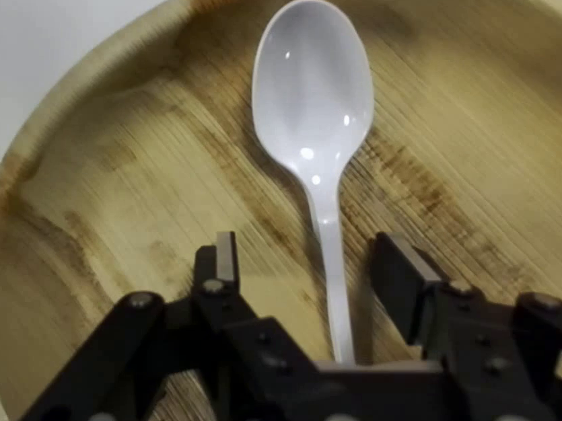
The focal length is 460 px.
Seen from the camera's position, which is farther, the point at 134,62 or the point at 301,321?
the point at 301,321

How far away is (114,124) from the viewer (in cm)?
14.7

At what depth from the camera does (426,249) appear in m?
0.174

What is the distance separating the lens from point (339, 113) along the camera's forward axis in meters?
0.156

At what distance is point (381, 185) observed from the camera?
16.8cm

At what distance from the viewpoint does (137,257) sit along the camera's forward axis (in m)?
0.167

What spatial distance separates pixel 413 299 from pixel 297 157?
57mm

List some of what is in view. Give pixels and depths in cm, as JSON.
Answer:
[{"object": "brown plate", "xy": [128, 199], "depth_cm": 16.0}]

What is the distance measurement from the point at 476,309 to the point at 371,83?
2.99 inches

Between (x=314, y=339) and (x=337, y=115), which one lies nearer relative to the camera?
(x=337, y=115)

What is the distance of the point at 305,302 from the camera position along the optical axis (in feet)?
0.578

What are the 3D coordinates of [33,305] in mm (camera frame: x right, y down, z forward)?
(-92, 36, 162)

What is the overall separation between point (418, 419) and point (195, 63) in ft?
0.377

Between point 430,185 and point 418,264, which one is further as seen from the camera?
point 430,185

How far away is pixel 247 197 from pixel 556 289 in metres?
0.115

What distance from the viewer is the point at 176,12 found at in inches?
4.87

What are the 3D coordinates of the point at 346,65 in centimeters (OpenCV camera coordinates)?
(2.0, -4.7, 15.2)

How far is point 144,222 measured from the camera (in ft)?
0.535
